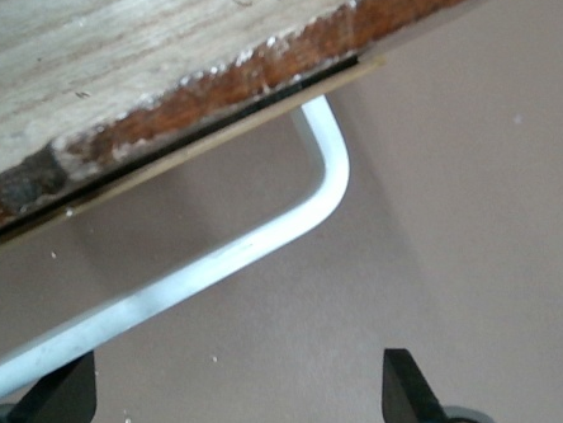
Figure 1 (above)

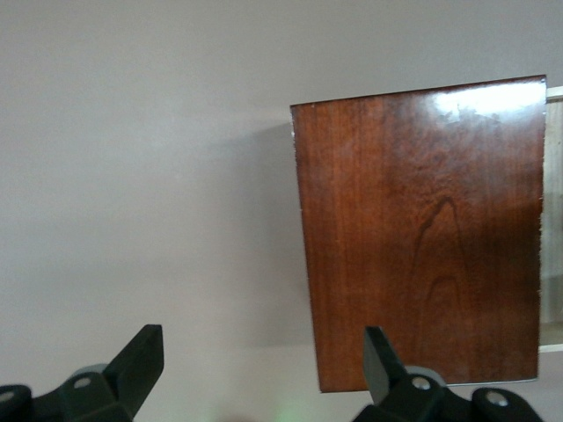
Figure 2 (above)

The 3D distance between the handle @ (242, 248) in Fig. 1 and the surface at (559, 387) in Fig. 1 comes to 28 cm.
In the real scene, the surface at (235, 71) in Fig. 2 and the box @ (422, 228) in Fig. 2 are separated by 39 cm, point to point.
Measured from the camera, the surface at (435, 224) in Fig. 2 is 37 cm away.
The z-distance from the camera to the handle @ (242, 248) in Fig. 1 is 15 cm.
